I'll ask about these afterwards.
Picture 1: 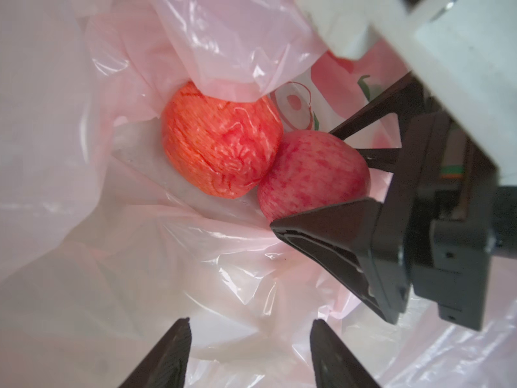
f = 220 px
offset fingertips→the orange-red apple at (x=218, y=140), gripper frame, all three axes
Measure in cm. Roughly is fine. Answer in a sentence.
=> You'd move 2 centimeters left, 6 centimeters up and 5 centimeters forward.
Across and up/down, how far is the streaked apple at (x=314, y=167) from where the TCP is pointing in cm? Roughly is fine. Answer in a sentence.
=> It needs 4 centimeters right and 5 centimeters up.
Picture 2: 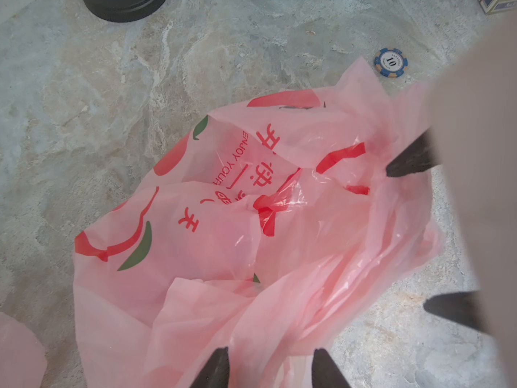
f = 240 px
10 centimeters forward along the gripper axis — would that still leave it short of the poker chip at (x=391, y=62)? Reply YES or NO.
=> YES
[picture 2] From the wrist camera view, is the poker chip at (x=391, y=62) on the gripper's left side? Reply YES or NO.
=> NO
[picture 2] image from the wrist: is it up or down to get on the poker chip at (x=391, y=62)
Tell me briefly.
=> Up, as the camera sees it.
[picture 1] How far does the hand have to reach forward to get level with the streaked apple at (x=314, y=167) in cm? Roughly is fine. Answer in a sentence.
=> It's 6 centimeters.
